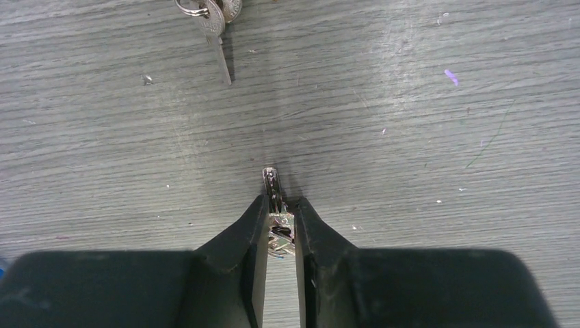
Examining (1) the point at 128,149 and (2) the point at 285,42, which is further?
(1) the point at 128,149

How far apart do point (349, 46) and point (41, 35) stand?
119 millimetres

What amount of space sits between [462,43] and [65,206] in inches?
7.91

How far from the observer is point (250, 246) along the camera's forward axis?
0.083m

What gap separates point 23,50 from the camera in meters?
0.116

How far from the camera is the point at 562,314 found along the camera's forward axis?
19.2 centimetres

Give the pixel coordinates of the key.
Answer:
[271,179]

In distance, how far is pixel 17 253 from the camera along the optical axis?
0.561 ft

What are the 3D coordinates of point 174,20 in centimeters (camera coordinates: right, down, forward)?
(-4.2, -5.5, 11.1)

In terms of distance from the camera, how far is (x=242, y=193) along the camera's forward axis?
148mm

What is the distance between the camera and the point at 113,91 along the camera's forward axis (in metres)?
0.124

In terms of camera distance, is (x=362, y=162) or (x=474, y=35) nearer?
(x=474, y=35)

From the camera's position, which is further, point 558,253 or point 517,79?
point 558,253

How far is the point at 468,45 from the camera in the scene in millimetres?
113

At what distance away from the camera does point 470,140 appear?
13.3cm

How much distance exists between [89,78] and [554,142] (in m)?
0.205

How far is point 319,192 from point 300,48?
68 millimetres

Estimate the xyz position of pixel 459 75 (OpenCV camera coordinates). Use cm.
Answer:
(7.0, -3.7, 11.9)
